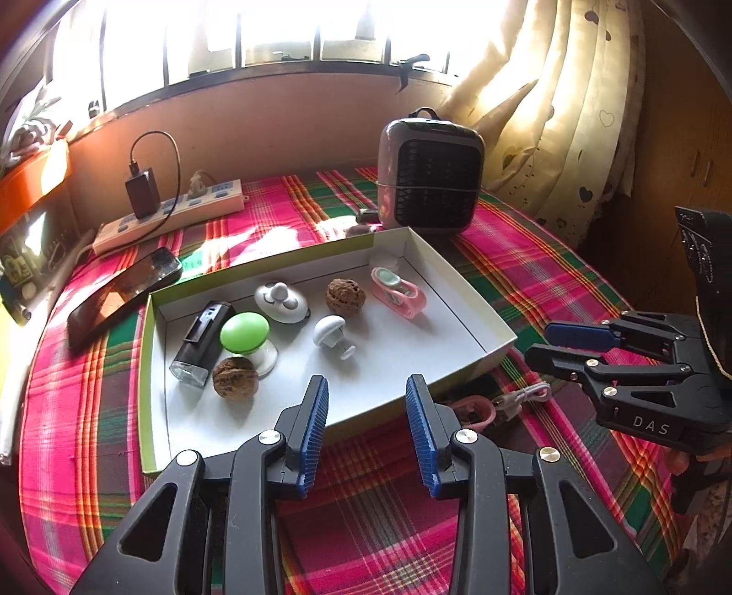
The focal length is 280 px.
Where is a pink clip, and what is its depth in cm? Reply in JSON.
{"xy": [396, 292], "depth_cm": 21.5}
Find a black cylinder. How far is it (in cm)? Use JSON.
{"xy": [201, 336], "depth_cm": 16.9}
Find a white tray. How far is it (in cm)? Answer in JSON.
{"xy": [457, 292], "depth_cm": 21.8}
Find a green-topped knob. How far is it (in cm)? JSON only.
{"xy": [244, 332], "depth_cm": 16.5}
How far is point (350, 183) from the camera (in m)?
0.43
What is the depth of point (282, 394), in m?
0.17
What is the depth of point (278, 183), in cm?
42.5
